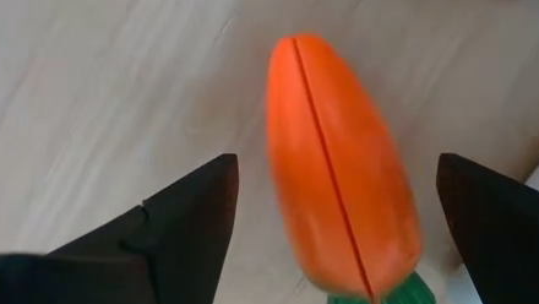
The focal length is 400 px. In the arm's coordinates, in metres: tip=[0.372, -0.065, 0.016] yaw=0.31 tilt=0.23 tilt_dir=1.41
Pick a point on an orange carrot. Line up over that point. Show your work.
Orange carrot: at (327, 114)
Spot straight below the gripper: (342, 175)
Gap right in the picture ≈ -0.005 m
Gap up in the picture ≈ 0.017 m
Picture right, in the arm's axes = (cos(yaw), sin(yaw)) = (cos(0.31), sin(0.31)) = (0.952, 0.305)
Picture up, in the arm's axes = (-sin(yaw), cos(yaw)) = (-0.305, 0.952)
Move = gap right * picture right + gap up * picture up = -0.005 * (0.952, 0.305) + 0.017 * (-0.305, 0.952) = (-0.010, 0.015) m
Goal = tip + move = (0.372, -0.065) + (-0.010, 0.015) = (0.362, -0.050) m
Distance to move = sqrt((-0.010)^2 + 0.015^2) = 0.018 m
Lined up before moving (within 0.02 m)? 0.018 < 0.02, so yes
